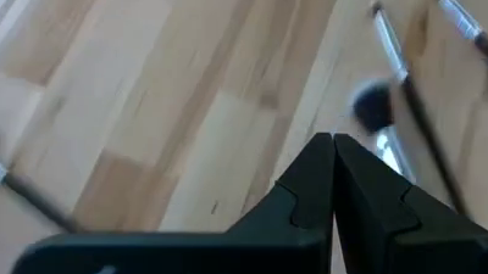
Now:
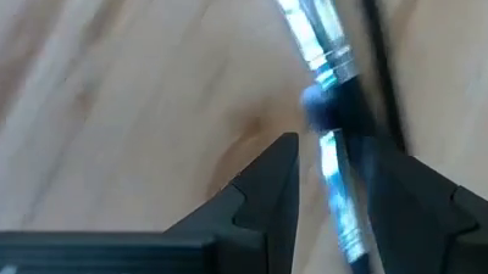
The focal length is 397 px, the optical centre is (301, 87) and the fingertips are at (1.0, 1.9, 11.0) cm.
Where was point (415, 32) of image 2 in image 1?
[473, 169]
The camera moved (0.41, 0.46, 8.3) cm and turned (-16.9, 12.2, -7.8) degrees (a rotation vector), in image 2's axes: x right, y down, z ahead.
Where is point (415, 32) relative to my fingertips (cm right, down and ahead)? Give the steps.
Same point in image 1: (473, 169)
Lens distortion: small
Corrected for the turn = (473, 169) rotated by (16.9, -12.2, 7.8) degrees = (373, 64)
Disparity in x = 373 - 415 = -42 px
Pixels from centre = 373 - 301 = 72 px
Depth = (focal length · move right - pixels from centre · move ahead) / disparity = (397 · 0.41 - 72 · 8.3) / (-42) = (162.77 - 597.6) / (-42) = -434.83 / (-42) = 10.4 cm
Right of the camera = (x - centre x) · depth / focal length = (415 - 301) · 10.4 / 397 = 3.0 cm
Down from the camera = (y - centre y) · depth / focal length = (32 - 87) · 10.4 / 397 = -1.4 cm
Offset = (right, down, depth) - fingertips = (3.0, -1.4, 10.4) - (1.0, 1.9, 11.0) = (2.0, -3.3, -0.6) cm
Is that point where the fingertips would close? no
